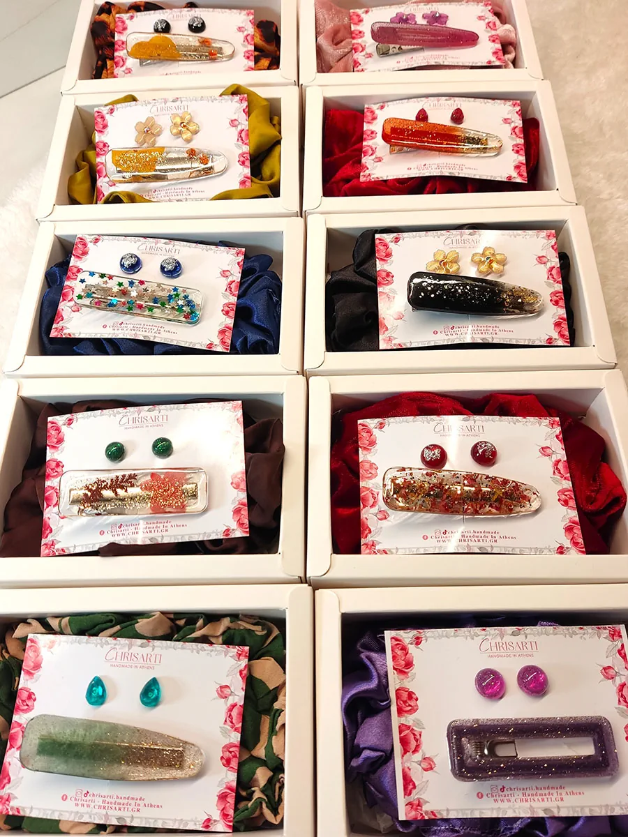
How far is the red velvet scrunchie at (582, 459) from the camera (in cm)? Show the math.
Opposite edges: (330, 482), (622, 484)
Real size: about 14.0 cm
Size in the image = sqrt((622 - 330)^2 + (484 - 482)^2) = 292 px
Focal length: about 600 px
Distance = focal length * real size / size in the image = 600 * 14.0 / 292 = 28.8 cm
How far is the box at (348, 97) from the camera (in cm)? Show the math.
Opposite edges: (303, 150), (564, 141)
Real size: about 15.9 cm
Size in the image = sqrt((564 - 303)^2 + (150 - 141)^2) = 261 px
Distance = focal length * real size / size in the image = 600 * 15.9 / 261 = 36.6 cm
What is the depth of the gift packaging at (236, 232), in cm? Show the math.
Opposite edges: (20, 299), (304, 295)
Real size: about 15.8 cm
Size in the image = sqrt((304 - 20)^2 + (299 - 295)^2) = 284 px
Distance = focal length * real size / size in the image = 600 * 15.8 / 284 = 33.4 cm
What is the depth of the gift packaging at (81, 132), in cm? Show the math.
Opposite edges: (47, 160), (300, 155)
Real size: about 15.7 cm
Size in the image = sqrt((300 - 47)^2 + (160 - 155)^2) = 253 px
Distance = focal length * real size / size in the image = 600 * 15.7 / 253 = 37.2 cm
